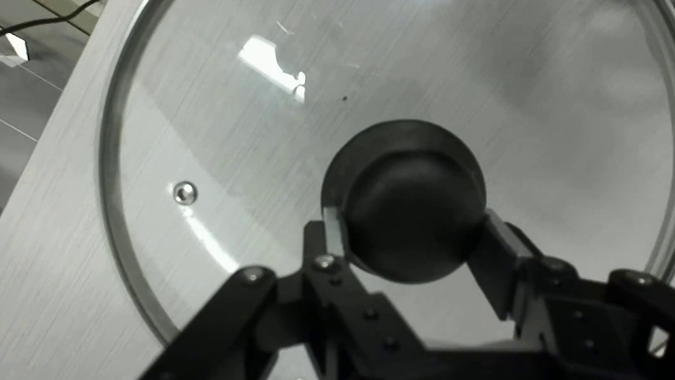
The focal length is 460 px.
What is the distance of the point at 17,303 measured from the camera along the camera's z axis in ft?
1.314

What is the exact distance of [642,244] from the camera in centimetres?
39.5

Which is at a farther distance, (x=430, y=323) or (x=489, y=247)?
(x=430, y=323)

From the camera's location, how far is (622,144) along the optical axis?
0.369 meters

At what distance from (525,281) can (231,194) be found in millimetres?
285

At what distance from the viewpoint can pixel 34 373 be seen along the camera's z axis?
425 mm

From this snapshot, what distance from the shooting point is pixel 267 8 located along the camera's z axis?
332 millimetres

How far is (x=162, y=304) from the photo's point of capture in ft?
0.743

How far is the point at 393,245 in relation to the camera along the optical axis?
0.514 ft

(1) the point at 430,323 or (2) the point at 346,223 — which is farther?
(1) the point at 430,323

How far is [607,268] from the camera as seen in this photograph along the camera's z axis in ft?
1.322

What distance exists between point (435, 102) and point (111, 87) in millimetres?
238

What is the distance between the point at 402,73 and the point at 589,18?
5.41 inches

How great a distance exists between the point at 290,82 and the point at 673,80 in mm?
234

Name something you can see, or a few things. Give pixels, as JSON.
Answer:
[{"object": "small metal ring", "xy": [184, 193]}, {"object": "glass lid", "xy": [396, 92]}, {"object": "dark cable", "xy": [38, 22]}]

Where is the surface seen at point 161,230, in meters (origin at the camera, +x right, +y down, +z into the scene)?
(-0.147, 0.034, 0.384)

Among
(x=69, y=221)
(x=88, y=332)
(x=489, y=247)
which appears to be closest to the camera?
(x=489, y=247)

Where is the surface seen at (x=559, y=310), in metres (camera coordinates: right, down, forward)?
(0.048, 0.026, 0.102)
